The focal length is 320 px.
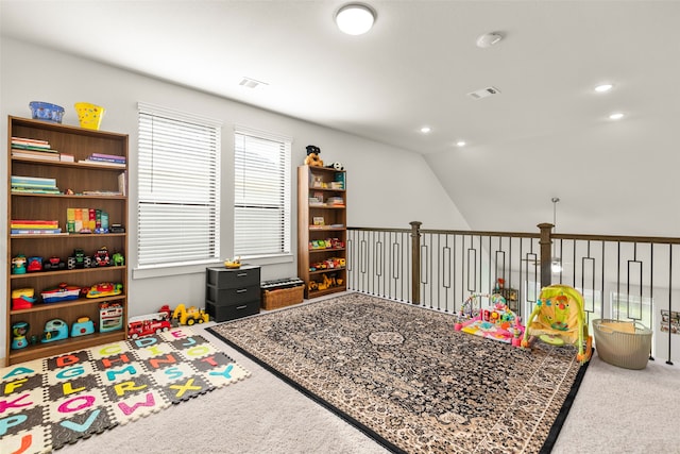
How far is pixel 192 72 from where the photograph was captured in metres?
3.23

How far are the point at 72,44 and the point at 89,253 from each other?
6.07ft

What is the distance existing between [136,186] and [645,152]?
6933 millimetres

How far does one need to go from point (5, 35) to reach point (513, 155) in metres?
6.78

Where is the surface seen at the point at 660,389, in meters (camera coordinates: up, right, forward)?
(-1.09, 2.14, 2.11)

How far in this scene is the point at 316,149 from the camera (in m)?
4.76

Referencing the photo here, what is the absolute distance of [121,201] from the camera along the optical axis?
3.15 meters

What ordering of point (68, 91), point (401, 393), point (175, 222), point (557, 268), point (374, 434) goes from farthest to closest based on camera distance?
point (557, 268) > point (175, 222) > point (68, 91) > point (401, 393) > point (374, 434)

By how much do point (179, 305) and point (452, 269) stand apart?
6.41 m

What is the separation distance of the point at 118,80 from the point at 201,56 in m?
0.98

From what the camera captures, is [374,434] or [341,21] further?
[341,21]

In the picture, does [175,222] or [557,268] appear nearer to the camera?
[175,222]

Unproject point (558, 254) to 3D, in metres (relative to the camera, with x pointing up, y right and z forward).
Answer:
(-0.68, 5.37, 7.78)

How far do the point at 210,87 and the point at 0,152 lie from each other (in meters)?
1.92

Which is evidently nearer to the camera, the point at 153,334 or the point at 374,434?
the point at 374,434

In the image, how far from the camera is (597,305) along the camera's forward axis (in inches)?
337

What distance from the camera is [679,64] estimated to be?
9.64ft

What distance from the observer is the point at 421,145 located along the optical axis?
6238 millimetres

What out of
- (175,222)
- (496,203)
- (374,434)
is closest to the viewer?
(374,434)

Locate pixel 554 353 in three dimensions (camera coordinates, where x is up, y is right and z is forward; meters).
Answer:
(-1.08, 1.82, 2.70)

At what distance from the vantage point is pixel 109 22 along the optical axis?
2418 millimetres

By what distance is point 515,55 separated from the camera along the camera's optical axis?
2850 millimetres

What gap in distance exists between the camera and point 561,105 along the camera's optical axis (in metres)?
3.97
